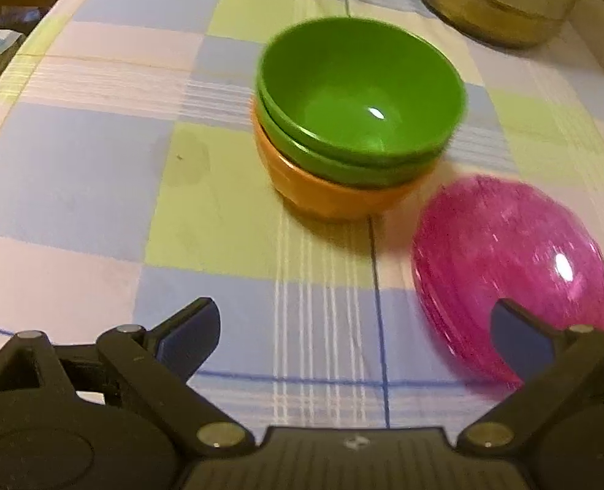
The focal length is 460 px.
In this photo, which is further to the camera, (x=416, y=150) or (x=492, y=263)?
(x=492, y=263)

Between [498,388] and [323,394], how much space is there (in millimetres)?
130

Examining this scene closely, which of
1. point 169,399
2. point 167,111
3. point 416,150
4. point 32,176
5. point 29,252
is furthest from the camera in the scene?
point 167,111

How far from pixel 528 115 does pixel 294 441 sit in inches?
21.36

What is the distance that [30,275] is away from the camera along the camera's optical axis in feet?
0.958

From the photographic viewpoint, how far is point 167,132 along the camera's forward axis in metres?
0.385

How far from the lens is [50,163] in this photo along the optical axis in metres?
0.344

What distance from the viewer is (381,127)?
13.89 inches

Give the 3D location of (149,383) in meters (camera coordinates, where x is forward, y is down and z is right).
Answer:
(0.079, 0.026, -0.028)

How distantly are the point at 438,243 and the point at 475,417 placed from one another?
0.133 metres

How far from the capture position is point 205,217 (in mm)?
347

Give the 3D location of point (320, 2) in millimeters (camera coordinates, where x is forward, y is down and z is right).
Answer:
(551, -324, 18)

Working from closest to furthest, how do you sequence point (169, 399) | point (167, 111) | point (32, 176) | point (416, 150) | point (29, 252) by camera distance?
point (169, 399) → point (416, 150) → point (29, 252) → point (32, 176) → point (167, 111)

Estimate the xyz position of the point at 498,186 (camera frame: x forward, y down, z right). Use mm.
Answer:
(353, -47, 162)

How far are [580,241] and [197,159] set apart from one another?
1.094ft

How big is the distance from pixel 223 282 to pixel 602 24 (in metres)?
0.778

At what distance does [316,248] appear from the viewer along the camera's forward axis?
0.351 meters

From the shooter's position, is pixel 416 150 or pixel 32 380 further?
pixel 416 150

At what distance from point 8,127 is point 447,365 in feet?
1.401

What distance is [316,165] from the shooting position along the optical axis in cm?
28.1

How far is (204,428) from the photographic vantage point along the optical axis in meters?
0.067

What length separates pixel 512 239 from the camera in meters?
0.356

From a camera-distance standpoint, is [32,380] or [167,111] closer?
[32,380]
